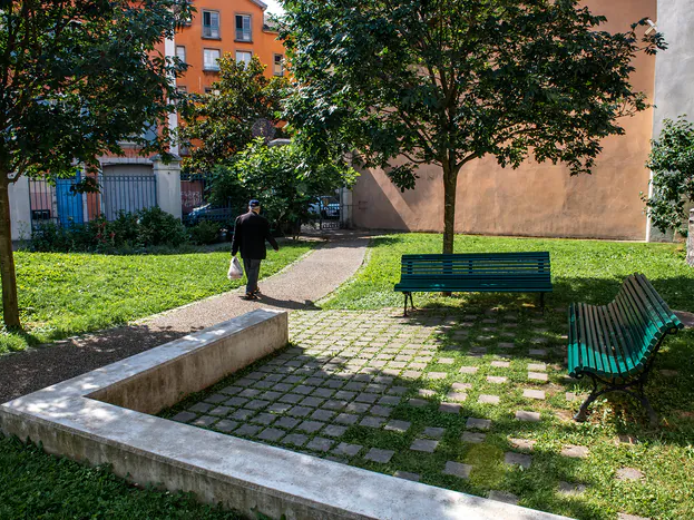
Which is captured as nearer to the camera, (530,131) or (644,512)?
(644,512)

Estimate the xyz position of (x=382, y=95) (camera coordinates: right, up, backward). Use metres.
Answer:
(0.51, 2.37, -8.07)

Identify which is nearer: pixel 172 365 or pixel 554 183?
pixel 172 365

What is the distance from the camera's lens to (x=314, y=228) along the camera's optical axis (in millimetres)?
21356

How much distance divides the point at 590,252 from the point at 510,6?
6.98 m

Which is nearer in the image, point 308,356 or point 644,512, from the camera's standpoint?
point 644,512

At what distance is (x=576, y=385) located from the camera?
5.13 m

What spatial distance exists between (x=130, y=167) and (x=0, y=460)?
23262mm

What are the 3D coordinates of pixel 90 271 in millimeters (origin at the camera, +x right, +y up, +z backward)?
(-4870, -212, -10657)

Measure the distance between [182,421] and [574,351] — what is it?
3.38m

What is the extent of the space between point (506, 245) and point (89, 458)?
42.7ft

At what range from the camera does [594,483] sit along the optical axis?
3528mm

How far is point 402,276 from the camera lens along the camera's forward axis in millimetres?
8643

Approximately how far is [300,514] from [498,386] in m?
2.90

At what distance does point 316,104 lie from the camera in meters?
7.92

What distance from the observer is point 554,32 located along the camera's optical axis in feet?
26.4

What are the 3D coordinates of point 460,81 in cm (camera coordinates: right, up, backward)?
(166, 260, -818)

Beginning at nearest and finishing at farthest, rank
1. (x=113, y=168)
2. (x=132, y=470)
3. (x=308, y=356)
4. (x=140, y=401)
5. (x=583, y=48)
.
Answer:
(x=132, y=470) → (x=140, y=401) → (x=308, y=356) → (x=583, y=48) → (x=113, y=168)

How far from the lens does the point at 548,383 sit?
207 inches

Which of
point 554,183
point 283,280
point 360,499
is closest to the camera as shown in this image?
point 360,499

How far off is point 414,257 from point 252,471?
5.90 m

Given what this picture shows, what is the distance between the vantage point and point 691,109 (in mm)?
14347

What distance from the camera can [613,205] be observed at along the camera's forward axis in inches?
650
